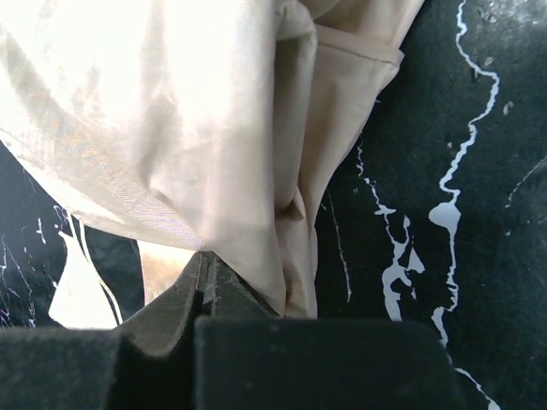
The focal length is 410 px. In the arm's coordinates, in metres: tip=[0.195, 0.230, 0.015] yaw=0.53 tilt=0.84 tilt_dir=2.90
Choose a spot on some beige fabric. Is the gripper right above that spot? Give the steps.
Beige fabric: pixel (170, 97)
Spot straight below the gripper: (219, 255)
Gap right in the picture ≈ 0.007 m (as if seen from straight overhead; perspective puts the point's pixel left of the landing spot)
Gap up in the picture ≈ 0.060 m
Picture right, in the arm's axes = (cos(yaw), sin(yaw)) = (cos(0.53), sin(0.53)) = (0.863, 0.506)
Picture up, in the arm's axes = (-sin(yaw), cos(yaw)) = (-0.506, 0.863)
Move = gap right × picture right + gap up × picture up = 0.007 × (0.863, 0.506) + 0.060 × (-0.506, 0.863) = (-0.024, 0.055) m
Goal = tip + move = (0.195, 0.230) + (-0.024, 0.055) = (0.171, 0.285) m
Length of the move = √((-0.024)² + 0.055²) = 0.060 m
Lined up (within 0.02 m)? 0.060 ≥ 0.02, so no
